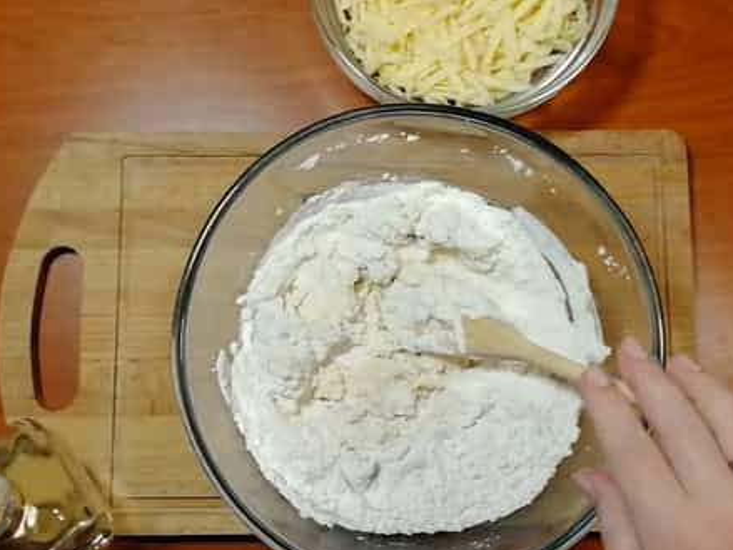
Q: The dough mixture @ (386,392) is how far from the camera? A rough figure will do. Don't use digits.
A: Seventy-two centimetres
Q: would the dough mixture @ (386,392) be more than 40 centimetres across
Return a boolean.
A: False
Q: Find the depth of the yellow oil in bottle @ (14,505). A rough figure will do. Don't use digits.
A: Sixty-eight centimetres
